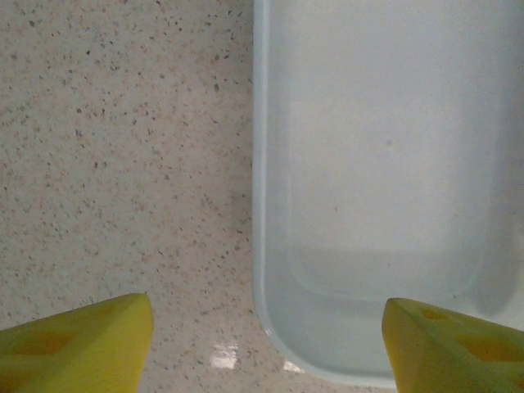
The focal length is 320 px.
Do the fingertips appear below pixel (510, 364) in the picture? No
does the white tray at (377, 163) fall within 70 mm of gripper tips No
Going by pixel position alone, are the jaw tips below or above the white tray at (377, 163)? Below
